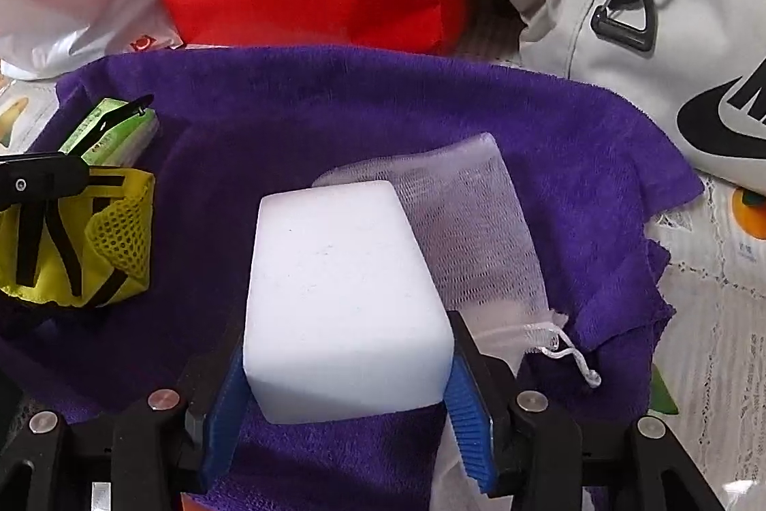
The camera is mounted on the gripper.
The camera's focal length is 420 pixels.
[request] Does the white foam block measure wider than 80mm across? (yes/no)
[reply] no
